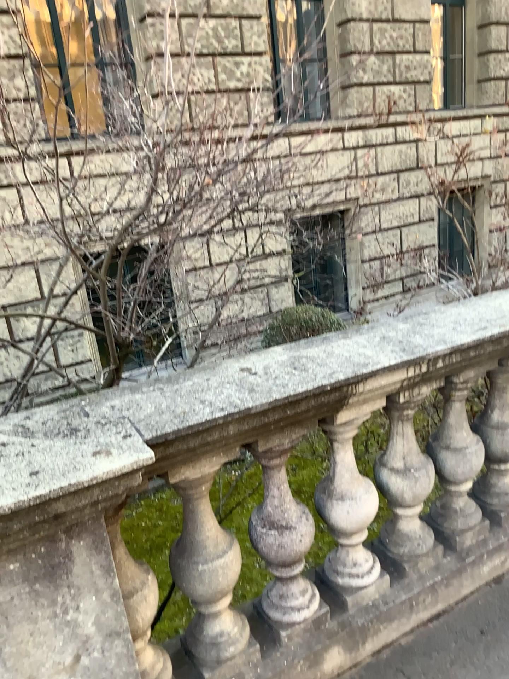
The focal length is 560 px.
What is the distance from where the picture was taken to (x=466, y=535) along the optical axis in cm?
207

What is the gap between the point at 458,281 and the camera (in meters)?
2.98

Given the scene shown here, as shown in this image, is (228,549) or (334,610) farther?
(334,610)

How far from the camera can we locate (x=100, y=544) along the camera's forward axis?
4.03 feet

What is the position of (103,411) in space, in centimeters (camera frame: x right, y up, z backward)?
(-35, -18, -129)

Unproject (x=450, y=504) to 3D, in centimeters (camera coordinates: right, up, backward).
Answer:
(71, -62, -203)

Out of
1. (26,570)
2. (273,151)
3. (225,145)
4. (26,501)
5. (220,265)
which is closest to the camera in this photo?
(26,501)

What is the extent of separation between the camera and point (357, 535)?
6.01ft

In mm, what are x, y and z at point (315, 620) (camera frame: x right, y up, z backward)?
(193, -894, -1739)

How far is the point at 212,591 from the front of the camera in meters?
1.52

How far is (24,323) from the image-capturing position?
213 centimetres

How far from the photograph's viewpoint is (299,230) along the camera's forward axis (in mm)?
2344

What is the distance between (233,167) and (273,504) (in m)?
1.07

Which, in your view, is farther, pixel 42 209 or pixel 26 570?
pixel 42 209

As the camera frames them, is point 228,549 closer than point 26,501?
No

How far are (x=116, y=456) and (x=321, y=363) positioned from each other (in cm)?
63

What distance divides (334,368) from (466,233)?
1.74m

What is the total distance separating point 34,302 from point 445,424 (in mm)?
1449

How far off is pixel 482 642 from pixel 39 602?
1480 millimetres

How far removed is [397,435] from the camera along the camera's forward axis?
1919 mm

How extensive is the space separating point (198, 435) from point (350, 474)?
0.65 metres

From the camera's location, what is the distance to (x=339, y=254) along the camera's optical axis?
7.84 ft

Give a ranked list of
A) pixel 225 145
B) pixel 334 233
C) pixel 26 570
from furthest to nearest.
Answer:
pixel 334 233, pixel 225 145, pixel 26 570
